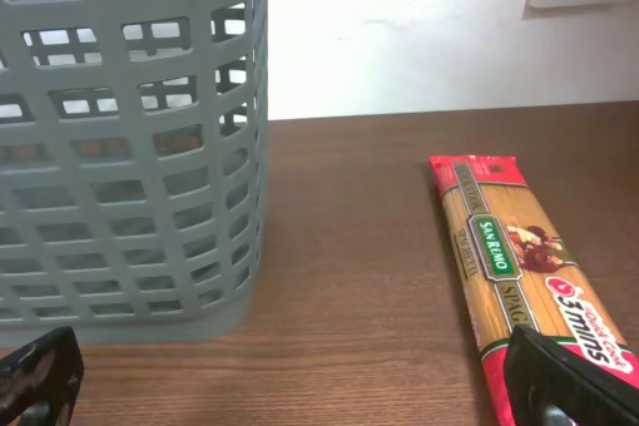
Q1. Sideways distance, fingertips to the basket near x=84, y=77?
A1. My estimate is 8 centimeters left.

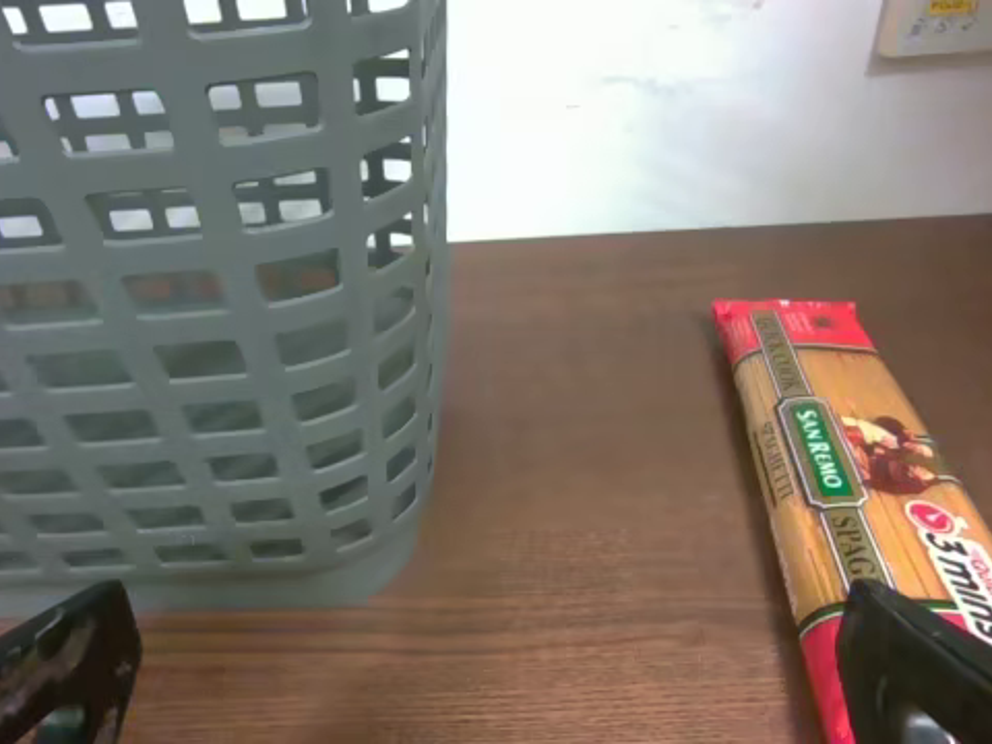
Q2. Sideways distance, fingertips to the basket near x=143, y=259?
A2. My estimate is 9 centimeters left.

